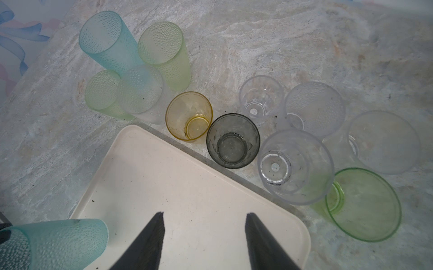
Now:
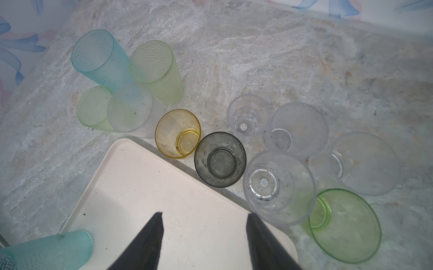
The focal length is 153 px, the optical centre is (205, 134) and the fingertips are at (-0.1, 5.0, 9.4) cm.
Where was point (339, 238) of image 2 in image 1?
[355, 219]
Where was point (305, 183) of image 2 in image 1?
[321, 165]
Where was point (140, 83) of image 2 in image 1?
[150, 65]
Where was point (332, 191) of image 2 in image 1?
[350, 170]
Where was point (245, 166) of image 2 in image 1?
[258, 148]
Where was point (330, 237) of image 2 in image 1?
[345, 219]
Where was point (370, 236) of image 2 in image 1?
[389, 215]
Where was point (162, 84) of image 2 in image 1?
[171, 67]
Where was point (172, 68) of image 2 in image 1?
[182, 49]
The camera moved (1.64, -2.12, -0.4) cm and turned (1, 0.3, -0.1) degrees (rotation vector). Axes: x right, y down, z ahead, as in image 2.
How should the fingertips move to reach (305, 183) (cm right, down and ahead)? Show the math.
Match in image 1: (321, 165)
Lens distortion: small
With the camera's turn undone = (321, 165) rotated by (-1, -0.3, 0.1) degrees = (320, 168)
Shift in x = 320 - 305 = 15 px
Pixels from centre = 320 - 205 = 115 px
Depth = (focal length * move right - pixels from centre * move ahead) / shift = (153 * 1.64 - 115 * (-0.4)) / 15 = (250.92 - (-46)) / 15 = 296.92 / 15 = 19.8 cm
Right of the camera ~ 13.1 cm
Down from the camera ~ 6.0 cm
From the fingertips = (right, down, depth) - fingertips = (13.1, 6.0, 19.8) - (-0.1, 5.0, 9.4) = (13.2, 1.0, 10.4) cm
Is that point where the fingertips would close? no
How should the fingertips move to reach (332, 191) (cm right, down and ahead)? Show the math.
Match in image 1: (350, 170)
Lens distortion: small, but non-square pixels can throw off triangulation
Depth by eye ~ 18.7 cm
Right of the camera ~ 15.7 cm
Down from the camera ~ 6.5 cm
From the fingertips = (right, down, depth) - fingertips = (15.7, 6.5, 18.7) - (-0.1, 5.0, 9.4) = (15.8, 1.5, 9.3) cm
Is that point where the fingertips would close? no
